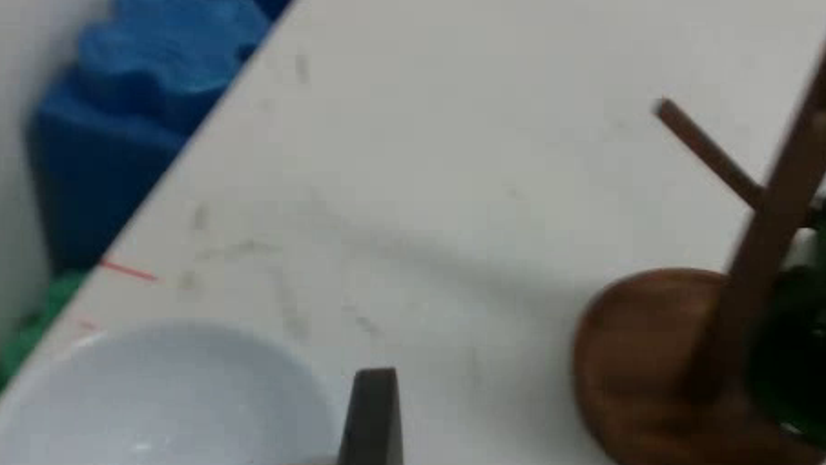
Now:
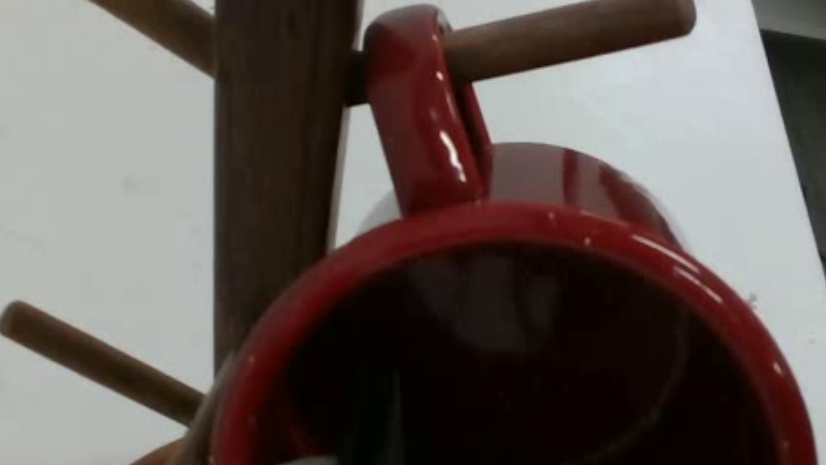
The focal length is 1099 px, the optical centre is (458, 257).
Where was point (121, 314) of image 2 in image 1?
[616, 201]
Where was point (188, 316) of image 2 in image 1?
[659, 211]
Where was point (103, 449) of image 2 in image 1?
[604, 275]
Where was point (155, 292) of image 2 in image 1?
[638, 192]
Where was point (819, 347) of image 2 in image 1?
out of view
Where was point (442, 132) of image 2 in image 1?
out of view
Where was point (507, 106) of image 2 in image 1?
out of view
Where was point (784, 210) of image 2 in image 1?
out of view
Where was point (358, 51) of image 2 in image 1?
out of view
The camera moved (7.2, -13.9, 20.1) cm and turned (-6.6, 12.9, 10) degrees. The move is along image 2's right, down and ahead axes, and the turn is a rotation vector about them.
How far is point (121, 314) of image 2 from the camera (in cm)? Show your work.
Match in image 1: (616, 201)
Lens distortion: small
Without the rotation = (616, 201) rotated by (6.6, -12.9, -10) degrees = (345, 68)
Shift in y = 68 - 314 = -246 px
Pixels from centre = 68 - 257 = -189 px
Depth = (focal length * move down - pixels from centre * move ahead) / shift = (1099 * (-13.9) - (-189) * 20.1) / (-246) = (-15276.1 - (-3798.9)) / (-246) = -11477.2 / (-246) = 46.7 cm
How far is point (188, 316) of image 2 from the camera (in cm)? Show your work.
Match in image 1: (659, 211)
Lens distortion: small
Without the rotation = (659, 211) rotated by (6.6, -12.9, -10) degrees = (389, 72)
Shift in y = 72 - 316 = -244 px
Pixels from centre = 72 - 257 = -185 px
Depth = (focal length * move down - pixels from centre * move ahead) / shift = (1099 * (-13.9) - (-185) * 20.1) / (-244) = (-15276.1 - (-3718.5)) / (-244) = -11557.6 / (-244) = 47.4 cm
